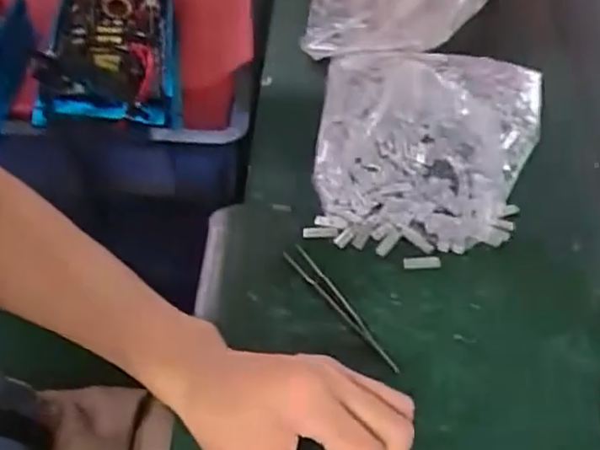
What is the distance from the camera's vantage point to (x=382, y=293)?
1.462 feet

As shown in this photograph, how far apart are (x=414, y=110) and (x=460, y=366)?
0.22 meters

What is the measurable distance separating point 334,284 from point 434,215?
0.10m

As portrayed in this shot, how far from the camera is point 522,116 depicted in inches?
21.22

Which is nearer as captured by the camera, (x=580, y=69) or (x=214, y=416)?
(x=214, y=416)

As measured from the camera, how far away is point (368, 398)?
1.071 ft

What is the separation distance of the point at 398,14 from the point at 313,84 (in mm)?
100

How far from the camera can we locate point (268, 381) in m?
0.33

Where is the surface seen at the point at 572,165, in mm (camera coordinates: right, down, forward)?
(579, -126, 1348)

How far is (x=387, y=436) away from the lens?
31.6cm

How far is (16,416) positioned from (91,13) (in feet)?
1.70

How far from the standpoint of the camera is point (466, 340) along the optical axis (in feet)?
1.41

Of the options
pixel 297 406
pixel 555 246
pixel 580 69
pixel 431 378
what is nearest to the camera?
pixel 297 406

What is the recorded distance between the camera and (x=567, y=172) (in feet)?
4.52

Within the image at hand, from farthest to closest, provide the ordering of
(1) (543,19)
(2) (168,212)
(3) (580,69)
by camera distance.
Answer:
(3) (580,69), (1) (543,19), (2) (168,212)

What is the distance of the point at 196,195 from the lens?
77.8 cm

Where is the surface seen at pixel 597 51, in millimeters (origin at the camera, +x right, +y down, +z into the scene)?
(518, -301, 1104)

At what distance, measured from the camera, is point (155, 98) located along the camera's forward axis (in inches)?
28.57

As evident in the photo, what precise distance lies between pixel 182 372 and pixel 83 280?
8.4 centimetres

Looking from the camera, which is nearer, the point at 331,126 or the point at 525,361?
the point at 525,361

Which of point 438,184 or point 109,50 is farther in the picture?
point 109,50

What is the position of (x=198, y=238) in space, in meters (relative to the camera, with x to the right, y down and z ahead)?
(-0.130, 0.018, 0.813)

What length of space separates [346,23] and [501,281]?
0.895 feet
